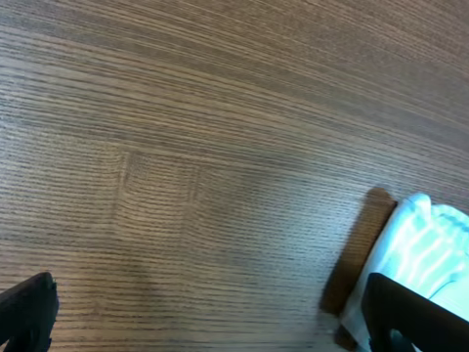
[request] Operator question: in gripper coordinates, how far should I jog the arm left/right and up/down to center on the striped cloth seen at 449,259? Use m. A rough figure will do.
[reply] right by 0.16m, then down by 0.07m
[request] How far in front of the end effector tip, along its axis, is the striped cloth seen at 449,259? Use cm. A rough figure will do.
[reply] roughly 9cm
